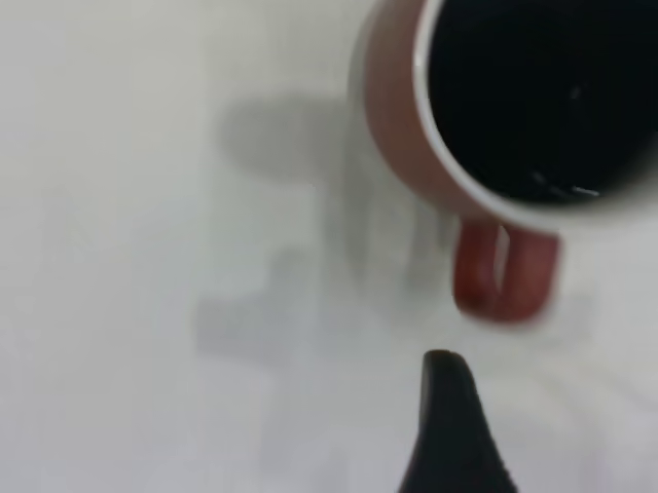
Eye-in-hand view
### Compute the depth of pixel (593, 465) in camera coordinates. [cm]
The camera is 27.9 centimetres from pixel (593, 465).

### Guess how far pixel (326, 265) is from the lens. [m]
0.254 metres.

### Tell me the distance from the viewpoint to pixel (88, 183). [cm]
About 24.5 centimetres.

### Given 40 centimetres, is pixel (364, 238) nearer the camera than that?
Yes

